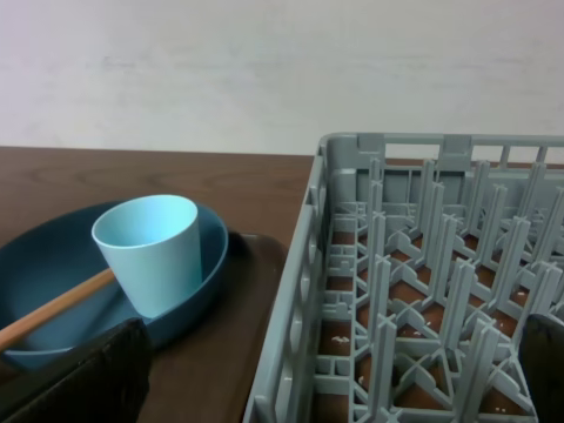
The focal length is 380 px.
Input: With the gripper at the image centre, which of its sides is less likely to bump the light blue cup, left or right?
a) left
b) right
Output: b
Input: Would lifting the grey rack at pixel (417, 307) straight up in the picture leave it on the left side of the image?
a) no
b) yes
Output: a
